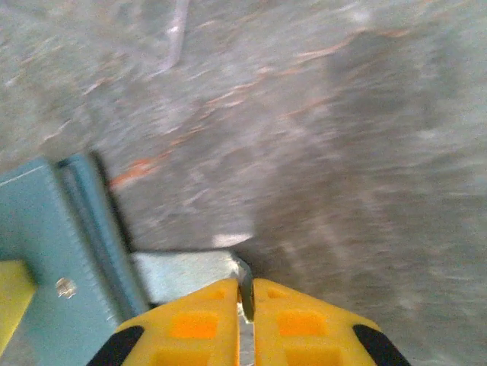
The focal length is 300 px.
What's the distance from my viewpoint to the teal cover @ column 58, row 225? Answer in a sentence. In camera coordinates, the teal cover has a depth of 0.112 m.
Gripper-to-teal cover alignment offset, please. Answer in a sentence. The horizontal and vertical correction to target the teal cover is 0.072 m to the left and 0.008 m up.
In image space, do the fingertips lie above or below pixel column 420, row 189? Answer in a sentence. In the frame, the fingertips are below pixel column 420, row 189.
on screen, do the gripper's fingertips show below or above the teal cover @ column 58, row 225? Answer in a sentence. The gripper's fingertips appear below the teal cover @ column 58, row 225 in the picture.
